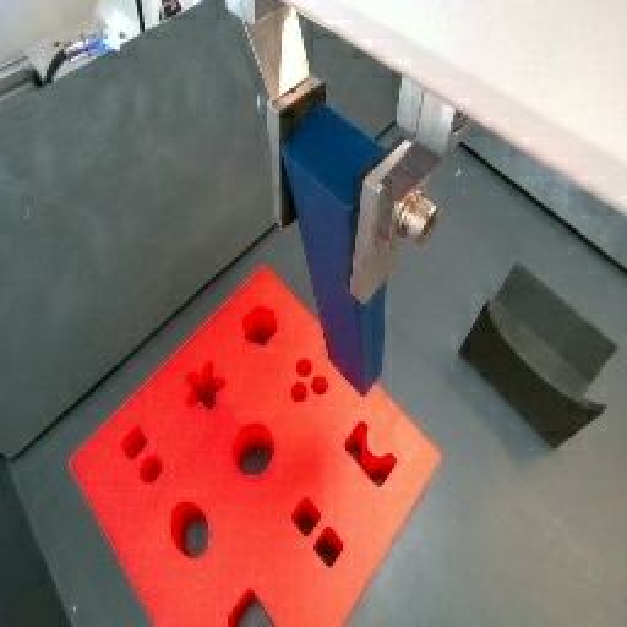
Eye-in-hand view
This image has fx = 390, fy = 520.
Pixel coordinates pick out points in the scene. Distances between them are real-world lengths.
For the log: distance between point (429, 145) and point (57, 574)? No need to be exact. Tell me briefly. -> Straight-line distance, point (429, 145) to point (57, 574): 39cm.
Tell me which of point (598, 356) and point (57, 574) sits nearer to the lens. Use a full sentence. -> Of point (598, 356) and point (57, 574), the lower depth value goes to point (57, 574).
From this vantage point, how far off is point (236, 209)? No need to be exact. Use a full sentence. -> The camera depth at point (236, 209) is 47cm.
